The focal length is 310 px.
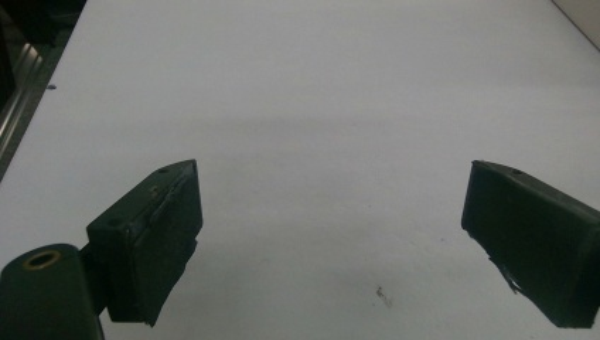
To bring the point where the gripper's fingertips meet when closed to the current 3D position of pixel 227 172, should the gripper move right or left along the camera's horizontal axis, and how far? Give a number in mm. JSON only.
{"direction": "left", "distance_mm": 44}

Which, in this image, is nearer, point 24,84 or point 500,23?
point 500,23

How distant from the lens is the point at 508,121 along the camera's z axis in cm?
17.8

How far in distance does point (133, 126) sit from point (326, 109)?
0.099m

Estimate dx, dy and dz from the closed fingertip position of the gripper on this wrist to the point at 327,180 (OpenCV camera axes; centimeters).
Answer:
(0.3, -0.3, 3.2)

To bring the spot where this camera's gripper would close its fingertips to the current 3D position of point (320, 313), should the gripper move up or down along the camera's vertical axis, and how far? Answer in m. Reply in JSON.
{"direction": "down", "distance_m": 0.046}

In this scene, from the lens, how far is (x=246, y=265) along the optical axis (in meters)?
0.121

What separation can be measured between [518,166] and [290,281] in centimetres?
13.4

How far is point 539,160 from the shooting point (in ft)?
0.539

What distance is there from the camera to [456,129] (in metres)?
0.170

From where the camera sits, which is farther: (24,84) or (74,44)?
(24,84)

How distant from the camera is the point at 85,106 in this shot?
0.156 meters

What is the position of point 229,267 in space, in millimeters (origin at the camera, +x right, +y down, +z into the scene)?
(-28, 38, 121)

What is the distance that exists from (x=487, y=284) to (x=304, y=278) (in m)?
0.076

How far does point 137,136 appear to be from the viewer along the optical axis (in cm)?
14.9

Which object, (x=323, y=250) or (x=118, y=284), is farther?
(x=323, y=250)

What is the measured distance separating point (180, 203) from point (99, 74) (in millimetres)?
137

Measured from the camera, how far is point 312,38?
0.661 feet

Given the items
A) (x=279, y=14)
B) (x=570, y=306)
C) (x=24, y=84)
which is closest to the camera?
(x=570, y=306)

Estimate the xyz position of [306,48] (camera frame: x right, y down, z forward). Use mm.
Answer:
(4, -77, 195)

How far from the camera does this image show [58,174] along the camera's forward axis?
0.135 meters

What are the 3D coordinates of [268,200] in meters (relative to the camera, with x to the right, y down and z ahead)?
(-0.014, 0.013, 0.137)

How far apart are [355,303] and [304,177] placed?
0.058 m

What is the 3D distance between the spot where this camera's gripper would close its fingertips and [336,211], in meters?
0.027

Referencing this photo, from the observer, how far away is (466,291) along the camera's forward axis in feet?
0.405

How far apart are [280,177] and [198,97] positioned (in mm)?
67

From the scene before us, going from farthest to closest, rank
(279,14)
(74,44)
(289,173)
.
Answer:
(279,14) > (74,44) > (289,173)
